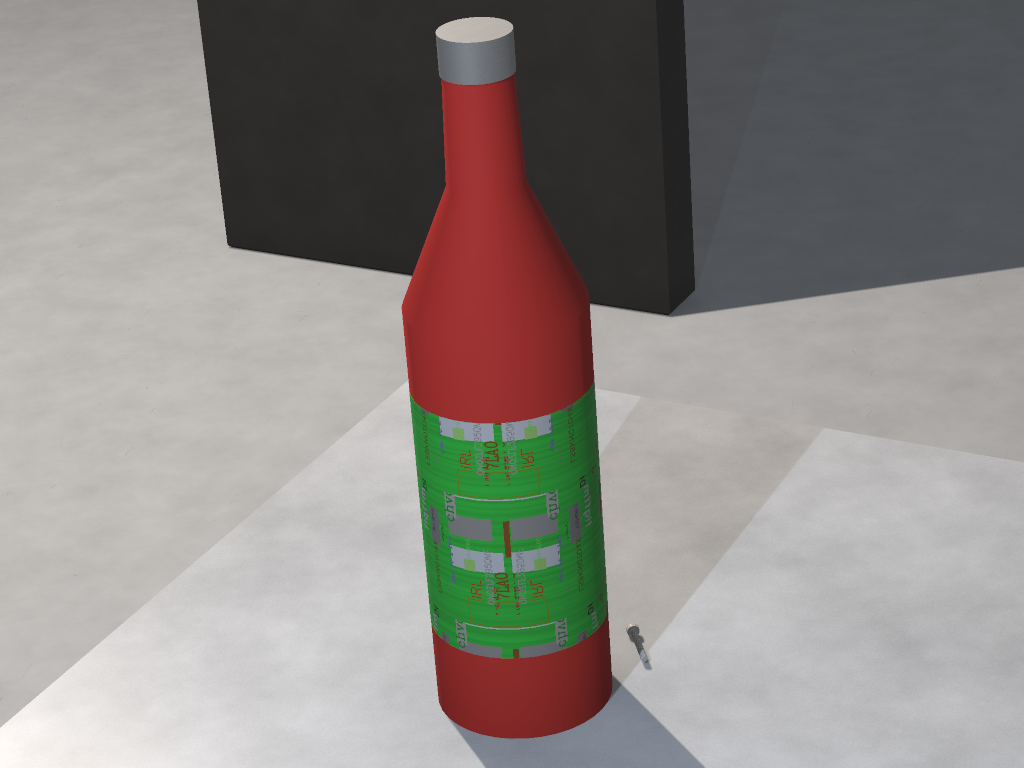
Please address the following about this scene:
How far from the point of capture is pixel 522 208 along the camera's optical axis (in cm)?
105.0

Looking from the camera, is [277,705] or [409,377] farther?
[277,705]

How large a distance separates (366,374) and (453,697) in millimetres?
1704

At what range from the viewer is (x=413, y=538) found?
4.231 ft

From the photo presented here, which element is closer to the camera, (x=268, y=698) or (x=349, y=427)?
(x=268, y=698)

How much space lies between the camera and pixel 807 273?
2.986 m

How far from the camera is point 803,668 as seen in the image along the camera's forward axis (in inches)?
45.83

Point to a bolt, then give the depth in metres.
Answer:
(634, 633), 1.191 metres

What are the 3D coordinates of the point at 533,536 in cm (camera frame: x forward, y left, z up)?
(108.8, -0.9, -6.2)

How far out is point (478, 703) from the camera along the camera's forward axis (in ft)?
3.701

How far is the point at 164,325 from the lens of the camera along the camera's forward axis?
297.7 cm

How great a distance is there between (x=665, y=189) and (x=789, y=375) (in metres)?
0.247

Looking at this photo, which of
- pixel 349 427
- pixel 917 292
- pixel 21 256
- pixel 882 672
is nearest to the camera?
pixel 882 672

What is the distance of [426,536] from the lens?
1115mm

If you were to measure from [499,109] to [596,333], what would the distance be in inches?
73.02

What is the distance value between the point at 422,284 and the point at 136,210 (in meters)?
2.270

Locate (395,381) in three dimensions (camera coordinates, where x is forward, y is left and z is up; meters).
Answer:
(2.811, 0.122, 0.003)

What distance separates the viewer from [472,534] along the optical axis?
109.0 cm
